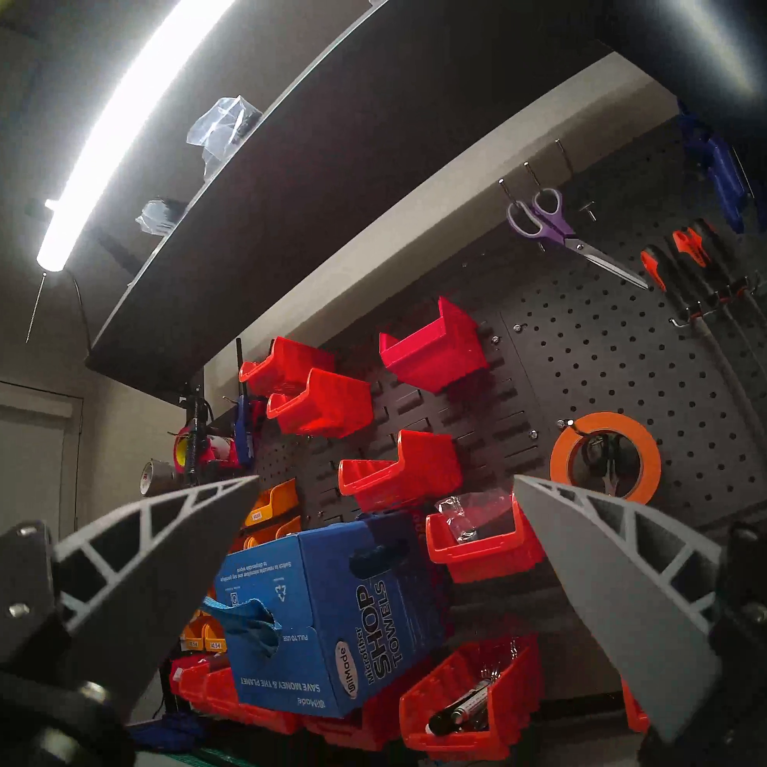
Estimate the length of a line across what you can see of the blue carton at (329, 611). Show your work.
Actual size ≈ 18.1 cm
Opposite edges: (310, 530), (352, 710)
Apparent size = √((352 - 310)² + (710 - 530)²) = 185 px
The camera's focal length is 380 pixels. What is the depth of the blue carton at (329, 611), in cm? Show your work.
Distance = focal length · actual size / apparent size = 380 · 18.1 / 185 = 37.2 cm
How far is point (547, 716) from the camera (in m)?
0.43
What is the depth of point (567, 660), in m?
0.38
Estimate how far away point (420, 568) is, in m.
0.49
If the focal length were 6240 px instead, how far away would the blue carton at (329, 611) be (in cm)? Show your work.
Distance = focal length · actual size / apparent size = 6240 · 18.1 / 185 = 610.5 cm
